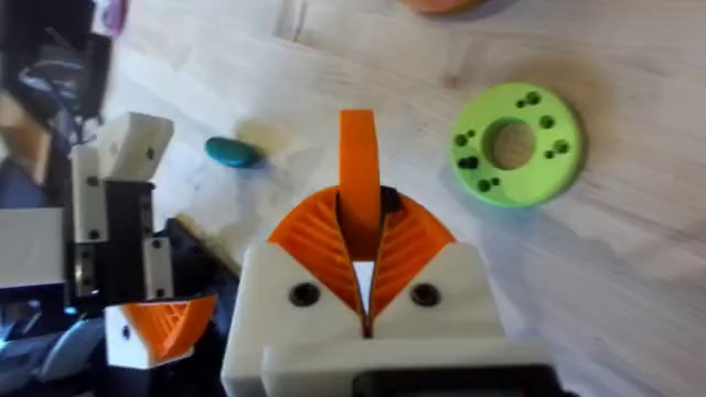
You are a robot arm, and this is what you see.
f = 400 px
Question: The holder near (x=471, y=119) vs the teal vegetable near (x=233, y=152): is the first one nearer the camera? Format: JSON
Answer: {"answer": true}

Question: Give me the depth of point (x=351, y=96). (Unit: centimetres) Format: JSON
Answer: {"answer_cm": 41.3}

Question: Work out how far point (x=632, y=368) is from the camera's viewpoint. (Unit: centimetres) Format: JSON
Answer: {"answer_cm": 25.4}

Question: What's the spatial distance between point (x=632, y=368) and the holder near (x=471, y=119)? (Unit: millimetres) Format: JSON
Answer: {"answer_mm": 197}

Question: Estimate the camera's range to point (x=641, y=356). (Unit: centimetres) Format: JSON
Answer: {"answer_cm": 25.2}

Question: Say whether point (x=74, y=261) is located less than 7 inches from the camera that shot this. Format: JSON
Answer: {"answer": false}

